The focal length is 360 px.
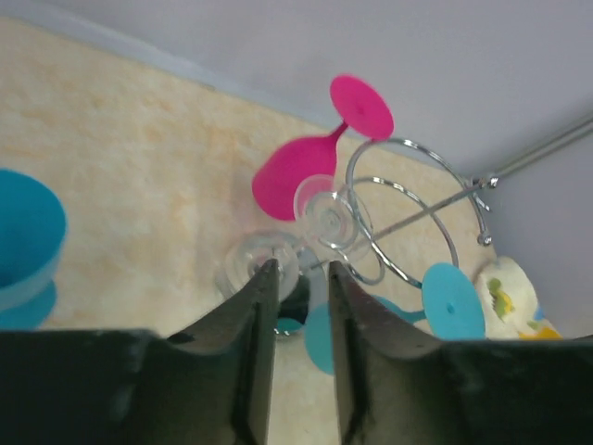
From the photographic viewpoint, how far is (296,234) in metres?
0.543

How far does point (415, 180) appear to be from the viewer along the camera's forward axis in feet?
2.561

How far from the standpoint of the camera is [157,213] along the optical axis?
1.439 ft

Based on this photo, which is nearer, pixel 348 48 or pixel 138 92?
pixel 138 92

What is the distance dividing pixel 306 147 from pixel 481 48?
15.88 inches

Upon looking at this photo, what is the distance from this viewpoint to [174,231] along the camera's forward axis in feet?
1.449

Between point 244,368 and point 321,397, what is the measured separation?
0.435 m

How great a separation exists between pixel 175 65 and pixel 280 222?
0.287 metres

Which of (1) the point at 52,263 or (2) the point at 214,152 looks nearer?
(1) the point at 52,263

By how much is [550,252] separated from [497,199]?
0.606ft

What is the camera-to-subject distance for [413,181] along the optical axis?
774mm

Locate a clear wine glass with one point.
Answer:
(264, 260)

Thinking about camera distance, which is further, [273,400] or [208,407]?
[273,400]

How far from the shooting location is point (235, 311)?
0.093 meters

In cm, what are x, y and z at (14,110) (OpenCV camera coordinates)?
(-31.8, -12.5, 39.7)

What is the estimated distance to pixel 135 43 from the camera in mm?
515

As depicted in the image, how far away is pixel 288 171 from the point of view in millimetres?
390

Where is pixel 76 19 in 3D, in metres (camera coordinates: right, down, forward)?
(-0.299, -0.272, 0.477)
